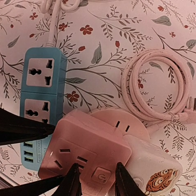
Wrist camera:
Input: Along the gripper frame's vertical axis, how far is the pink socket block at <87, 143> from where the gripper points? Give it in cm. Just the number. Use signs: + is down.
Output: -1.9
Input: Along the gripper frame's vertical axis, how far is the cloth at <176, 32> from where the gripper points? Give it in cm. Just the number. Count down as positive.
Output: -10.5
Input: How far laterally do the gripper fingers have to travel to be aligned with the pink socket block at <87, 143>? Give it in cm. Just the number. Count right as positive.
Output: -0.7
